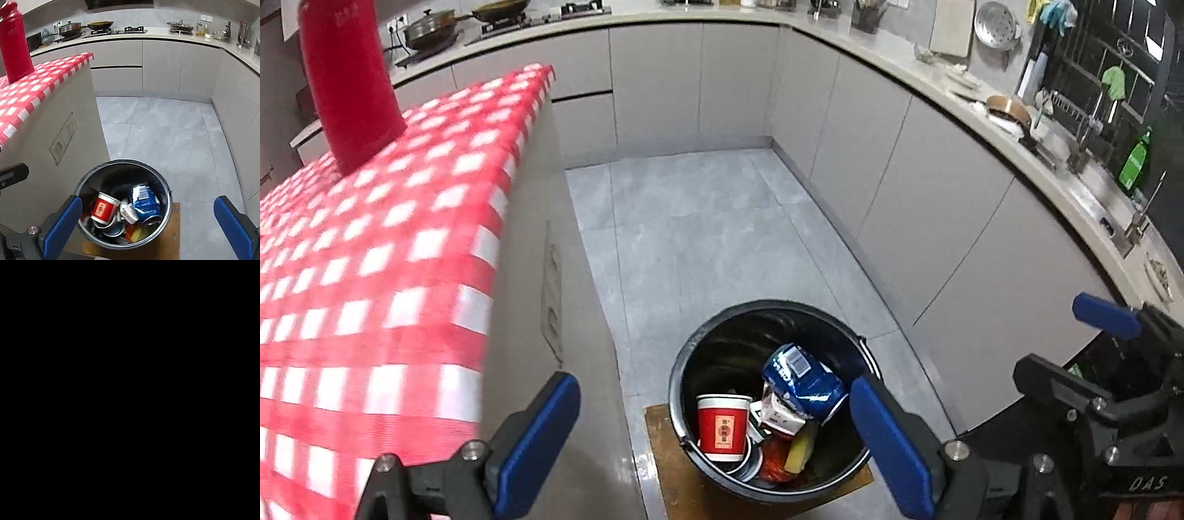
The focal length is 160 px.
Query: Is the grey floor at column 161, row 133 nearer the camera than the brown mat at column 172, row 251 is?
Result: no
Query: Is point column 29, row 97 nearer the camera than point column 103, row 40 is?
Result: yes
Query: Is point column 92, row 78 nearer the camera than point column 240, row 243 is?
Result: no
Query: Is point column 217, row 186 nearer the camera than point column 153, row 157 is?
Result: yes
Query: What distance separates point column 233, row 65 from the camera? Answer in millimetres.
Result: 1125
